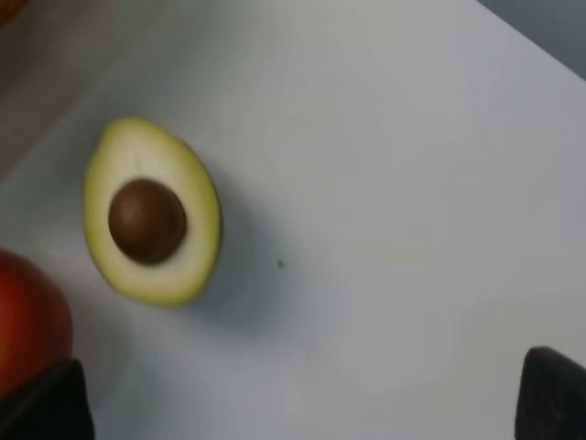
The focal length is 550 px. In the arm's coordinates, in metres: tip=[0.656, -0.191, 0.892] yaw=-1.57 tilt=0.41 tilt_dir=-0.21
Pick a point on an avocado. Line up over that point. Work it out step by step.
Avocado: pixel (151, 203)
Spot straight below the gripper: (270, 286)
Error right in the image ≈ -0.053 m
Error up in the image ≈ 0.041 m
Image right, in the arm's axes = (cos(yaw), sin(yaw)) = (cos(-1.57), sin(-1.57)) = (0.001, -1.000)
Image up, in the arm's axes = (-sin(yaw), cos(yaw)) = (1.000, 0.001)
Move = error right × image right + error up × image up = -0.053 × (0.001, -1.000) + 0.041 × (1.000, 0.001) = (0.041, 0.053) m
Goal = tip + move = (0.656, -0.191) + (0.041, 0.053) = (0.697, -0.138) m
Length of the move = √(0.041² + 0.053²) = 0.067 m
Lined up already (within 0.02 m)? 0.067 ≥ 0.02, so no
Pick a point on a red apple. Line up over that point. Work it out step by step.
Red apple: pixel (35, 315)
Spot straight below the gripper: (270, 286)
Error right in the image ≈ -0.095 m
Error up in the image ≈ -0.003 m
Image right, in the arm's axes = (cos(yaw), sin(yaw)) = (cos(-1.57), sin(-1.57)) = (0.001, -1.000)
Image up, in the arm's axes = (-sin(yaw), cos(yaw)) = (1.000, 0.001)
Move = error right × image right + error up × image up = -0.095 × (0.001, -1.000) + (-0.003) × (1.000, 0.001) = (-0.003, 0.095) m
Goal = tip + move = (0.656, -0.191) + (-0.003, 0.095) = (0.653, -0.096) m
Length of the move = √((-0.003)² + 0.095²) = 0.095 m
Lined up already (within 0.02 m)? 0.095 ≥ 0.02, so no
